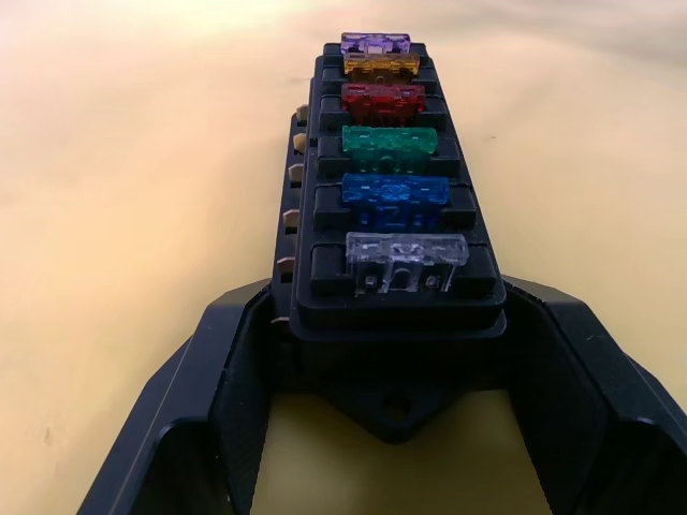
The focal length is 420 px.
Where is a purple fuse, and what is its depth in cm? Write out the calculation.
Position in the image: (354, 42)
Edge pixels: (341, 42), (409, 42)
Size in pixels = 409 - 341 = 68 px
Real size ≈ 2.2 cm
Depth = focal length × real size / size in pixels = 420 × 2.2 / 68 = 13.6 cm
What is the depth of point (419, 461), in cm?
8.3
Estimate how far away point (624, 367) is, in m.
0.06
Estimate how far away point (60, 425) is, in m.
0.09
